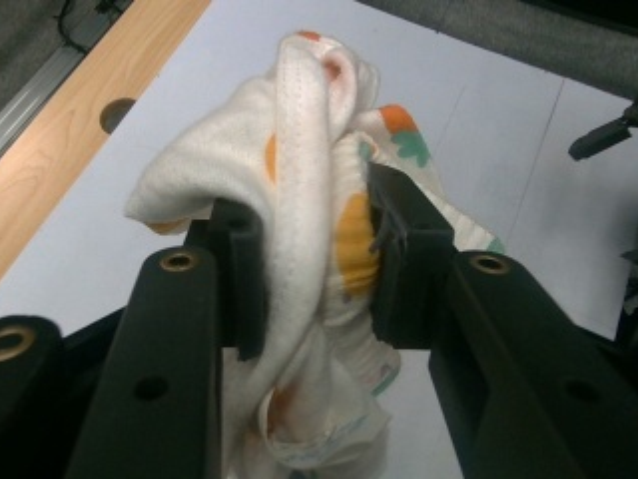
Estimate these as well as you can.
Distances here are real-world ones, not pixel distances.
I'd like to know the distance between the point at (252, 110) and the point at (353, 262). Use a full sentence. In the real scene, the point at (252, 110) and the point at (353, 262) are separated by 4.3 centimetres, point to point.
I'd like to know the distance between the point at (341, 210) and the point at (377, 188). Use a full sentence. In the real scene, the point at (341, 210) and the point at (377, 188) are separated by 1.0 centimetres, point to point.
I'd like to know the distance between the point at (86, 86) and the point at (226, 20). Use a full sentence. In the real scene, the point at (86, 86) and the point at (226, 20) are separated by 17.3 centimetres, point to point.
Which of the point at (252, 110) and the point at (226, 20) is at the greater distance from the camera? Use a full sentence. Comparing the point at (226, 20) and the point at (252, 110), the more distant object is the point at (226, 20).
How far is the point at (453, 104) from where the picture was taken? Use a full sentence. In this image, the depth of the point at (453, 104) is roughly 46.7 centimetres.
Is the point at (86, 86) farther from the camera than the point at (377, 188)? Yes.
